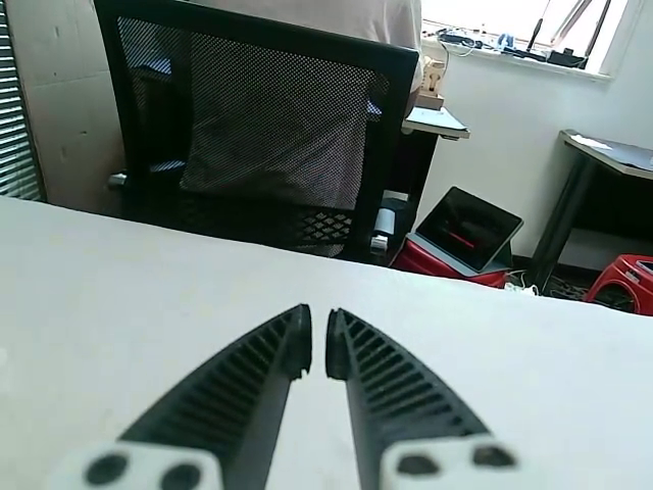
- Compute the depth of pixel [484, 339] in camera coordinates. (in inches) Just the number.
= 16.0
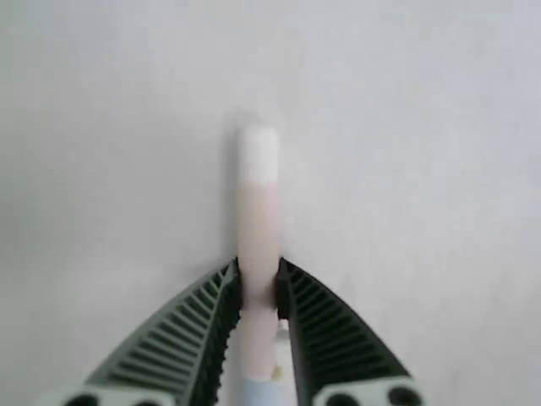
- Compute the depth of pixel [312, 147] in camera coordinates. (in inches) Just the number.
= 5.2
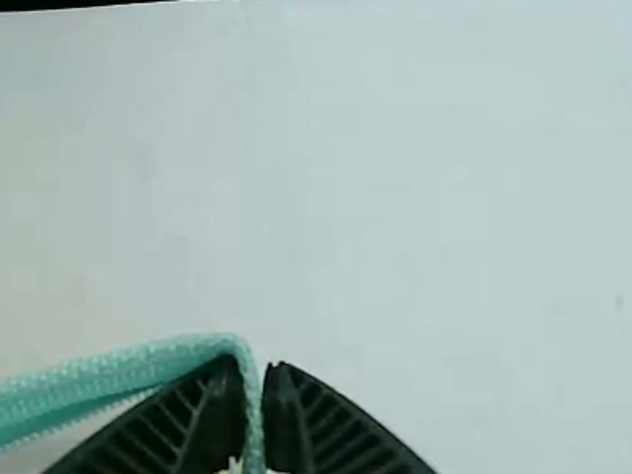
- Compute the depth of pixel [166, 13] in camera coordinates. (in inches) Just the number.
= 14.3
